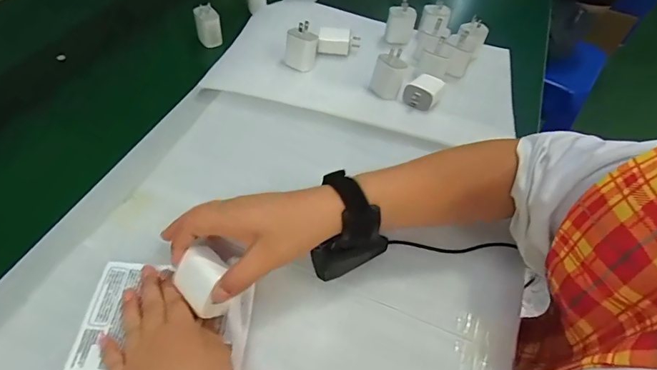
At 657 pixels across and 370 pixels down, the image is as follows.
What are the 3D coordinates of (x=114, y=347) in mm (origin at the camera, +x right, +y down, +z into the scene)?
(-173, 131, 336)

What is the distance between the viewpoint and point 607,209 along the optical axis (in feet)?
0.902

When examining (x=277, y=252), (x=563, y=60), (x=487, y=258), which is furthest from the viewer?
(x=563, y=60)

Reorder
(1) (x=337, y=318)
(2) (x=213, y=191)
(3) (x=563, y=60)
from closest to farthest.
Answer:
(1) (x=337, y=318), (2) (x=213, y=191), (3) (x=563, y=60)

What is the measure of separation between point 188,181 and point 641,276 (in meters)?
0.407

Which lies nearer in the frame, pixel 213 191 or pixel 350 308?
pixel 350 308

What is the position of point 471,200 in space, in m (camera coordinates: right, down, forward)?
(0.129, 0.013, 0.369)

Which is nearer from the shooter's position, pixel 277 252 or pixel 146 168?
pixel 277 252

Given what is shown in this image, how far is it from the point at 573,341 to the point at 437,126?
0.274 meters

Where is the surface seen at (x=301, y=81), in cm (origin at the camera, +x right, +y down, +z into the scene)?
(-3.7, -14.3, 55.2)

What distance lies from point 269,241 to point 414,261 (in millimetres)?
159

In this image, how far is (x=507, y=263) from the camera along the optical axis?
0.407 metres

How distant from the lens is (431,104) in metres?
0.534

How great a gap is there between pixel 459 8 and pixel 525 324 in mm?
881

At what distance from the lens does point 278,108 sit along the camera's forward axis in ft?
1.669

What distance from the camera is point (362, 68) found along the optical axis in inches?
24.35

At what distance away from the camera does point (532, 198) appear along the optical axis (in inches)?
13.39

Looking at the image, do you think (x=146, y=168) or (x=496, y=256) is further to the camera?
(x=146, y=168)

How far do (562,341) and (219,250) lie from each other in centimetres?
31.7

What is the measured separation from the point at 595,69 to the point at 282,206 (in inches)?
42.83

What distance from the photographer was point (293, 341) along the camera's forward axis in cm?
35.5

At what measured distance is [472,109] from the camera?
1.751 feet

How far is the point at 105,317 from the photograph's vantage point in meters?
0.353
